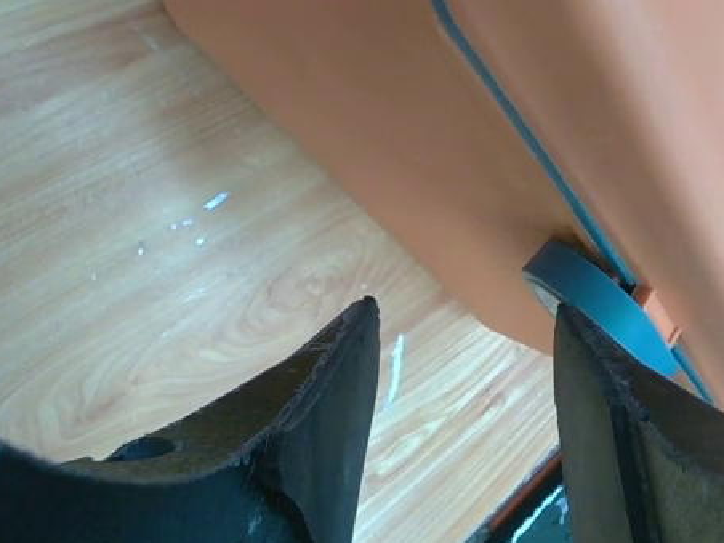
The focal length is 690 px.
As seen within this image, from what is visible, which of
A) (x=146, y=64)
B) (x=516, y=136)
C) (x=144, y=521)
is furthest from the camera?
(x=146, y=64)

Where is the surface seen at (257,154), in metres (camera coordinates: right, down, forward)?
(-0.033, -0.038, 0.231)

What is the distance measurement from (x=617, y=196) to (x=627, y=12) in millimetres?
40

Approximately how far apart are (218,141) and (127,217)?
3.5 centimetres

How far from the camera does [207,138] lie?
22.1 centimetres

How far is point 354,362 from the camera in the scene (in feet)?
0.375

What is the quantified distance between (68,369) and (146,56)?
92mm

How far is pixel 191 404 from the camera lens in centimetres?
24.0

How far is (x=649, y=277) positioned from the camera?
14.2 centimetres

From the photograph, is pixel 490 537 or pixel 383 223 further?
pixel 490 537

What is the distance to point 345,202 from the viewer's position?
25.5 centimetres

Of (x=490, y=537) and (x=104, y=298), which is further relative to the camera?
(x=490, y=537)

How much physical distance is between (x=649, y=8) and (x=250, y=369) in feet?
0.614

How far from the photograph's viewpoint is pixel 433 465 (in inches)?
12.45

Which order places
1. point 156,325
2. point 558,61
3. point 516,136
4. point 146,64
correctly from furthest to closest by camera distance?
point 156,325 > point 146,64 > point 516,136 > point 558,61

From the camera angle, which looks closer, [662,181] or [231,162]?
[662,181]

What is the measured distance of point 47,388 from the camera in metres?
0.213

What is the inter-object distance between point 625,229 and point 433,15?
57 millimetres

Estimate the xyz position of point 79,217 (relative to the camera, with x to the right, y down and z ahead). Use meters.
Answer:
(-0.078, -0.016, 0.207)

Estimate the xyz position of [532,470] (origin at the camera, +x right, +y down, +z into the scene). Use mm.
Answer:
(90, 105, 361)

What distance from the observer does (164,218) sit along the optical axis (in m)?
0.220

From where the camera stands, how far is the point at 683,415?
8.2 cm

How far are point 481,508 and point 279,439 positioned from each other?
0.953 feet
